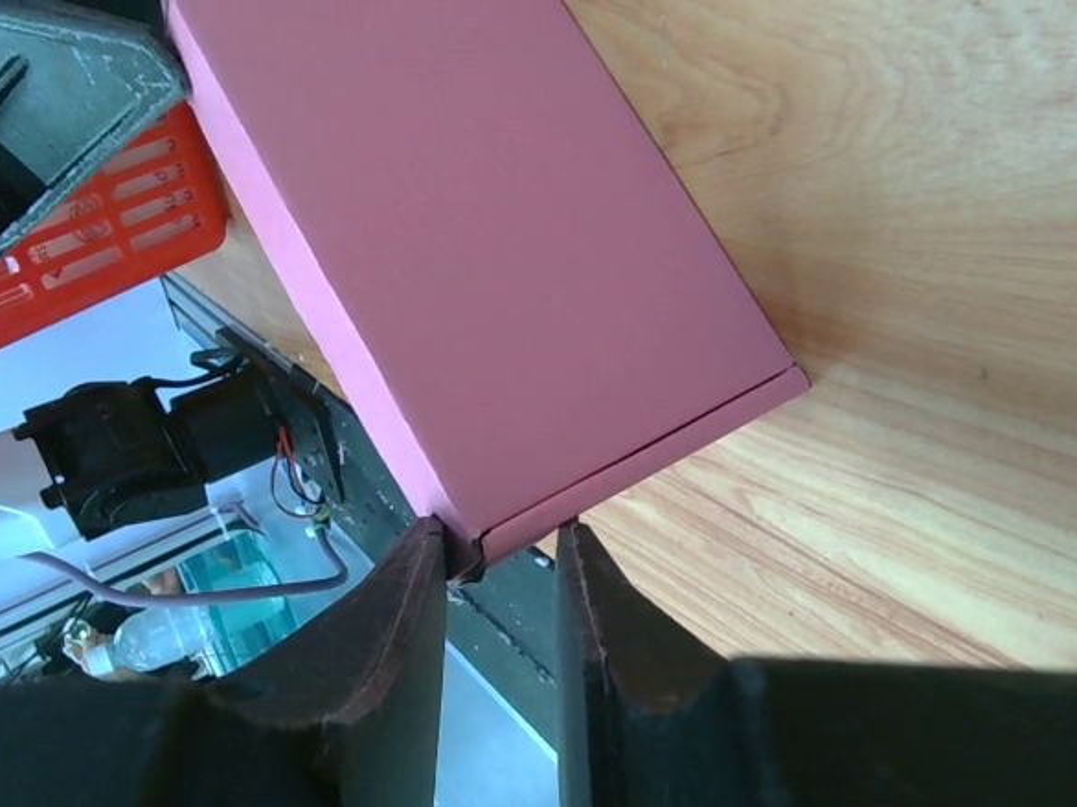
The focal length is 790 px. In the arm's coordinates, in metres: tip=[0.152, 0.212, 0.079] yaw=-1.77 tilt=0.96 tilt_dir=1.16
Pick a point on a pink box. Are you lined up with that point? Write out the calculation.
Pink box: at (526, 304)
Where the gripper would land if it went straight down: (732, 393)
Offset right in the picture: about -0.015 m
Offset up in the picture: about 0.034 m
Picture right, in the arm's axes = (cos(yaw), sin(yaw)) = (cos(-1.77), sin(-1.77)) = (-0.198, -0.980)
Picture up, in the arm's axes = (-sin(yaw), cos(yaw)) = (0.980, -0.198)
Move = offset right * picture right + offset up * picture up = -0.015 * (-0.198, -0.980) + 0.034 * (0.980, -0.198) = (0.036, 0.008) m
Target = tip + move = (0.152, 0.212) + (0.036, 0.008) = (0.188, 0.220) m
Length of the move = sqrt(0.036^2 + 0.008^2) = 0.037 m
Lined up (within 0.02 m)? 0.037 >= 0.02, so no
